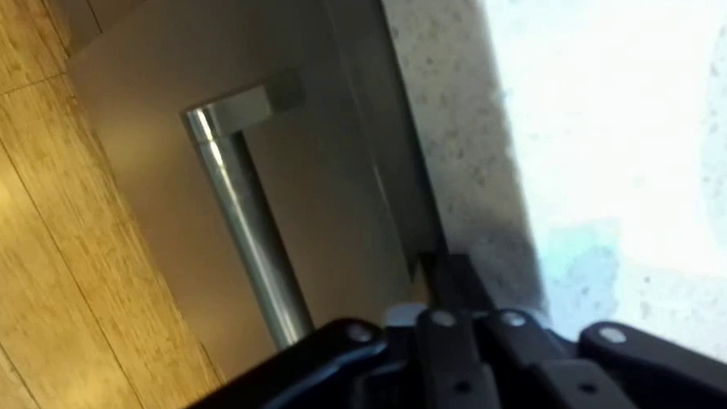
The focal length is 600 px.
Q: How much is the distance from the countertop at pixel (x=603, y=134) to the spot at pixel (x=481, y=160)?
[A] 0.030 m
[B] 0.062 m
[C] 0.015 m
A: A
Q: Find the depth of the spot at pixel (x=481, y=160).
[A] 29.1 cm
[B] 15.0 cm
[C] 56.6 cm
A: B
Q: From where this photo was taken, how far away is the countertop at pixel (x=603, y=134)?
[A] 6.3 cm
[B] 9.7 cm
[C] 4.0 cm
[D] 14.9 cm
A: D
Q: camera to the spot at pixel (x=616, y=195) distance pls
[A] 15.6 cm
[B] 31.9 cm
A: A
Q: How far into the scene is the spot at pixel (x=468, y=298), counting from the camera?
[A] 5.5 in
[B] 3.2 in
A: A
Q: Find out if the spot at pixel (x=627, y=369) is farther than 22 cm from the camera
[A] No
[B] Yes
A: A
